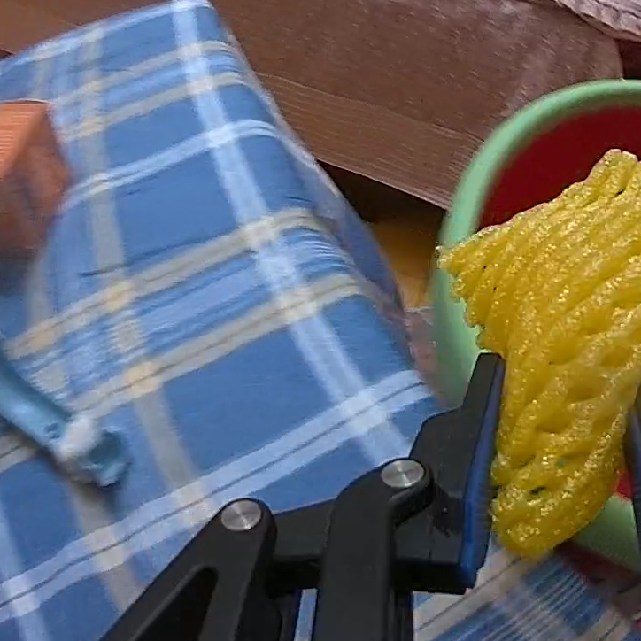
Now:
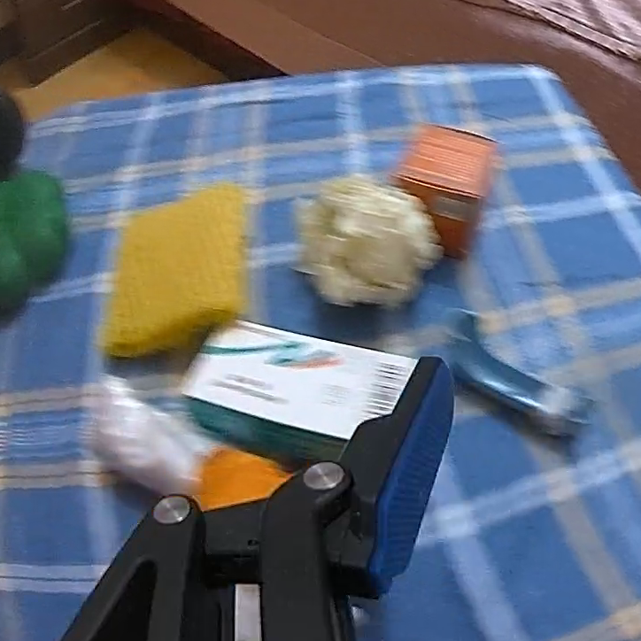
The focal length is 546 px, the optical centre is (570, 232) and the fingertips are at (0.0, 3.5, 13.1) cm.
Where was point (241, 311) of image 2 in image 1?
out of view
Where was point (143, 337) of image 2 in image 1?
out of view
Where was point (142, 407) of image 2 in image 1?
out of view
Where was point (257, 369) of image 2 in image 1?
out of view
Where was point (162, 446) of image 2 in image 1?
out of view
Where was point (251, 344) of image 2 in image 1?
out of view
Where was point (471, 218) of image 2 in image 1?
[19, 205]
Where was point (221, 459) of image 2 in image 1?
out of view
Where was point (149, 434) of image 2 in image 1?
out of view
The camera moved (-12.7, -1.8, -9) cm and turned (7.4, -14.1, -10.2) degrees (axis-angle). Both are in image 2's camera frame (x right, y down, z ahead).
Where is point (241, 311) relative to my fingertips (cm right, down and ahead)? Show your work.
In image 1: out of view, so can't triangulate
Depth ≈ 20.0 cm
Right of the camera ≈ -14.0 cm
Down from the camera ≈ 3.4 cm
Offset = (right, down, depth) - fingertips = (-14.0, 3.4, 20.0) - (0.0, 3.5, 13.1) = (-14.0, -0.1, 6.9) cm
Would the fingertips close on that exact spot? no
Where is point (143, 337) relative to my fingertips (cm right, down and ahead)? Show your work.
In image 1: out of view, so can't triangulate
Depth ≈ 18.1 cm
Right of the camera ≈ -18.6 cm
Down from the camera ≈ 4.6 cm
Offset = (right, down, depth) - fingertips = (-18.6, 4.6, 18.1) - (0.0, 3.5, 13.1) = (-18.6, 1.1, 5.0) cm
Would the fingertips close on that exact spot? no
